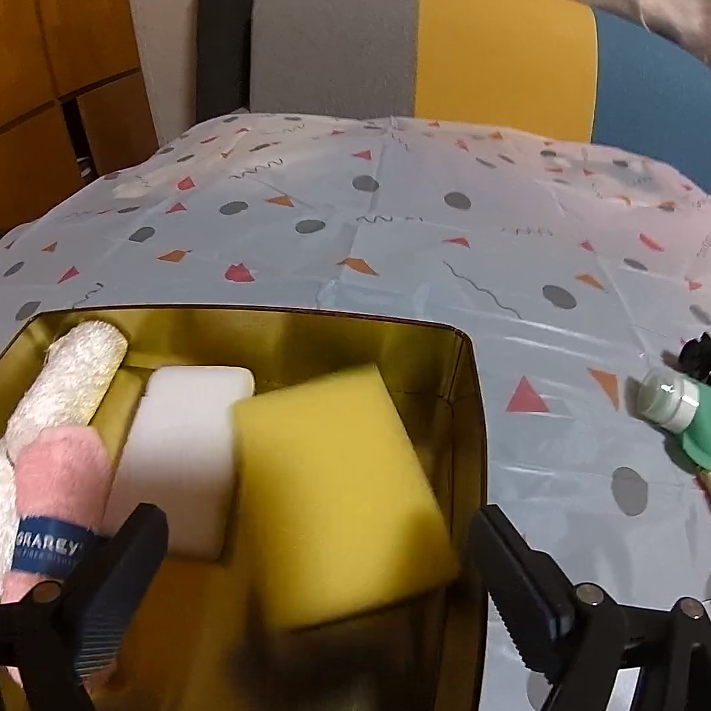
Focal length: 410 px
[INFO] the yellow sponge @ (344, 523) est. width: 0.075 metres
